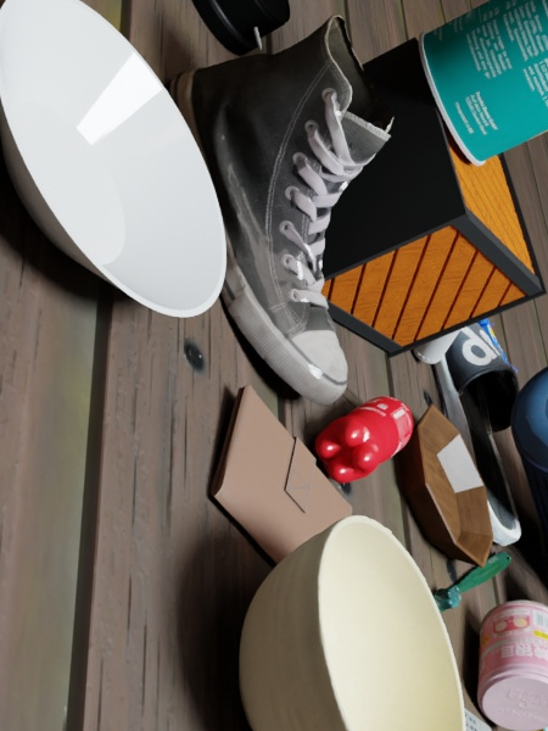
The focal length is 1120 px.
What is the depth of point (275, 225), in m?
0.659
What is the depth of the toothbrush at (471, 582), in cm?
89.7
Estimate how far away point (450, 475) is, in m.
0.873
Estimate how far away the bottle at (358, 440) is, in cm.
77.2
